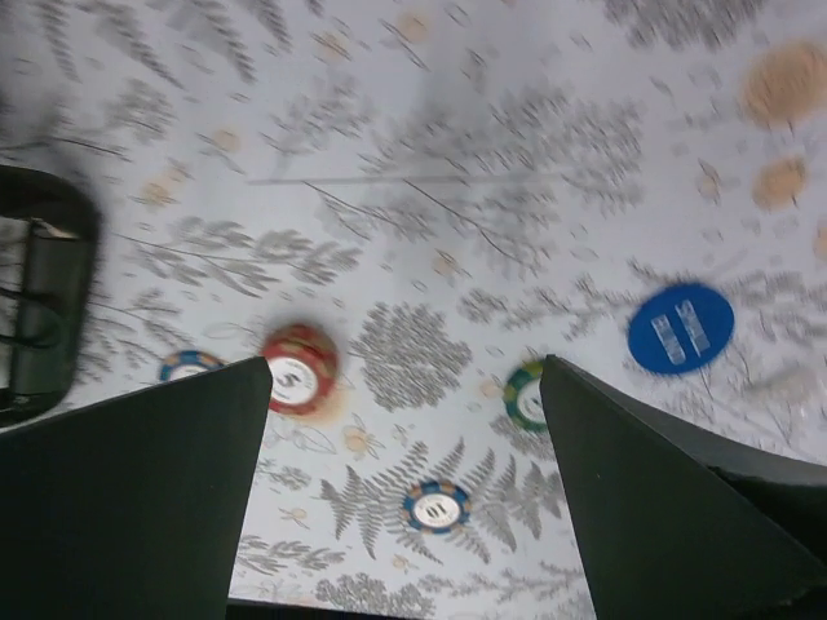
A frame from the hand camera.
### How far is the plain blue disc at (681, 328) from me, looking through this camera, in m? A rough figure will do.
0.24 meters

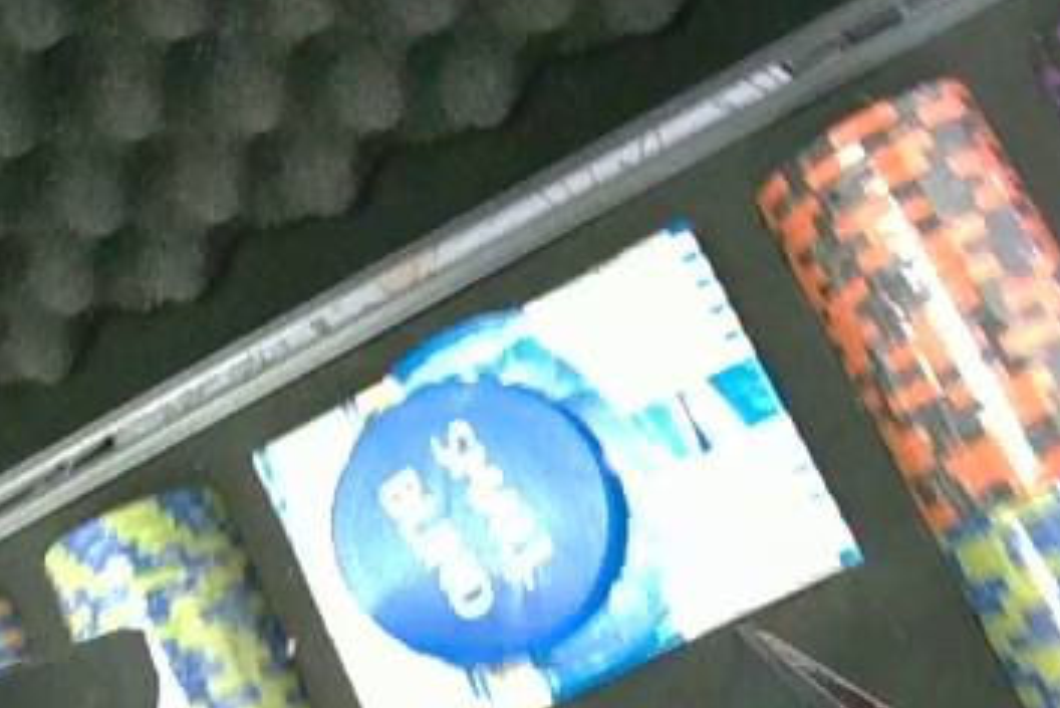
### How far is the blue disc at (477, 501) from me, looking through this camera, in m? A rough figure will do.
0.20 meters

